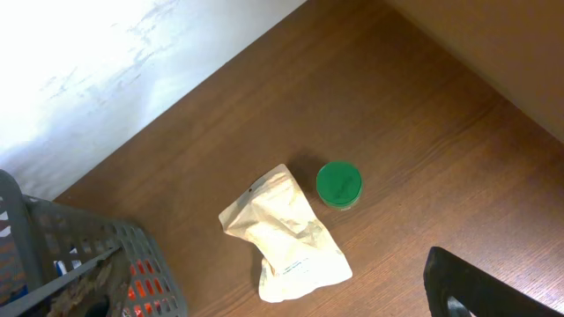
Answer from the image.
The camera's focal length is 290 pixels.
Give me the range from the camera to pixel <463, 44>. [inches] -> 19.2 inches
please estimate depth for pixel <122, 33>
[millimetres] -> 442 millimetres
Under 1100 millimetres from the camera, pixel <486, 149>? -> Yep
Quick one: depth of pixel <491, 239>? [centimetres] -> 42.3 centimetres
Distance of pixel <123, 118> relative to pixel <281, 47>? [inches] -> 14.0 inches
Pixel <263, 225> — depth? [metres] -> 0.459 metres
